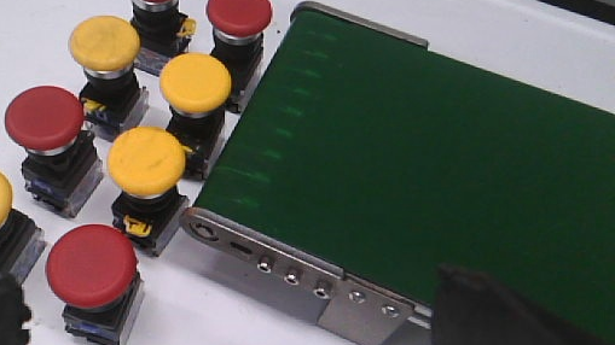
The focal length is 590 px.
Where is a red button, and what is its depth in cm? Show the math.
Position in the image: (92, 261)
Edge pixels: (60, 297), (122, 235)
Span in pixels = sqrt((122 - 60)**2 + (297 - 235)**2) = 88 px
Physical span ~ 3.7 cm
Distance from the camera = focal length * physical span / span in pixels = 590 * 3.7 / 88 = 24.8 cm
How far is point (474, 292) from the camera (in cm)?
9.2
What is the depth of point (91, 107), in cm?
34.5
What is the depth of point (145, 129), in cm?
29.2
